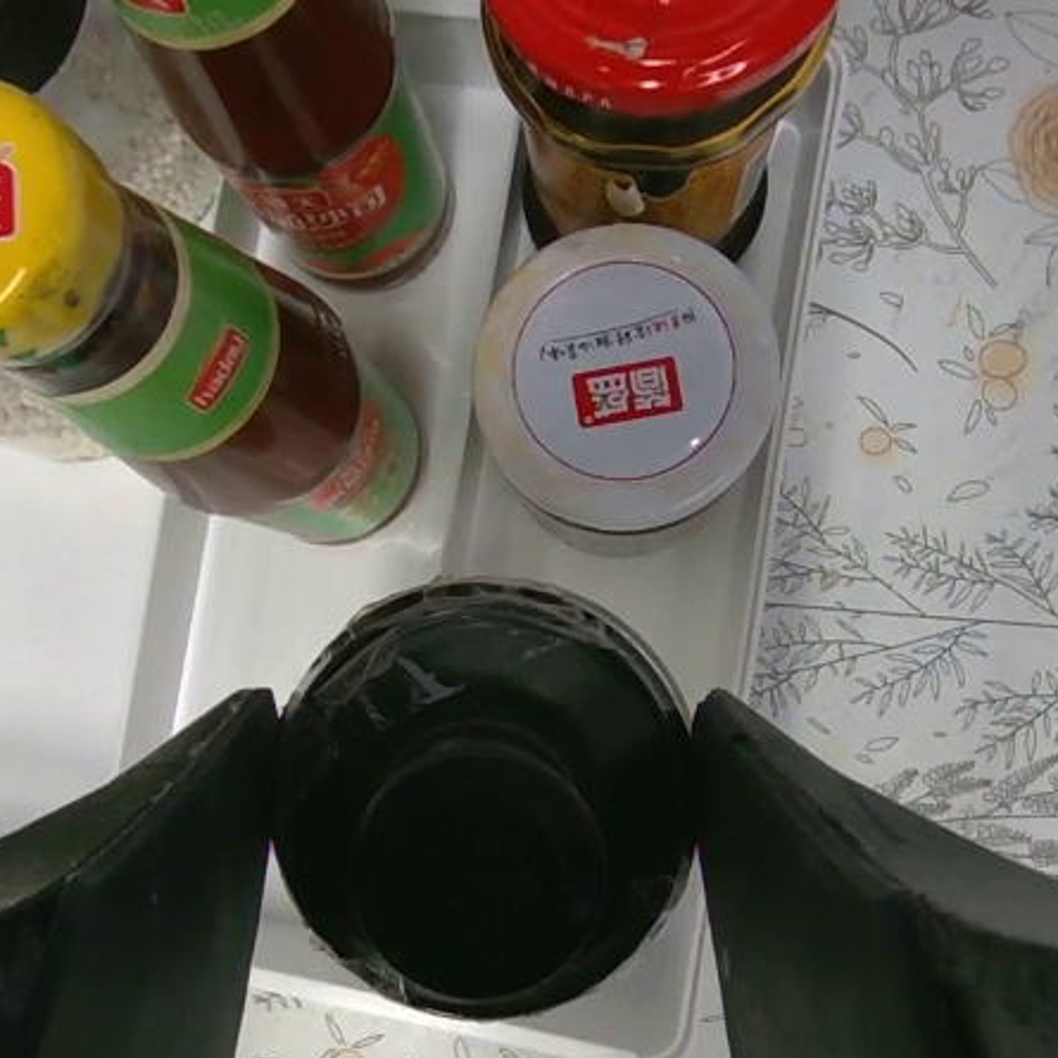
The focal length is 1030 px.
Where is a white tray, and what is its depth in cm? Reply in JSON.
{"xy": [22, 612], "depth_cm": 31.9}
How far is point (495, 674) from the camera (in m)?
0.130
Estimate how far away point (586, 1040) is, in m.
0.258
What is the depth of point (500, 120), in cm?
31.1
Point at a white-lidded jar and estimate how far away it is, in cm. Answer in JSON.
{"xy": [631, 350], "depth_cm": 20.4}
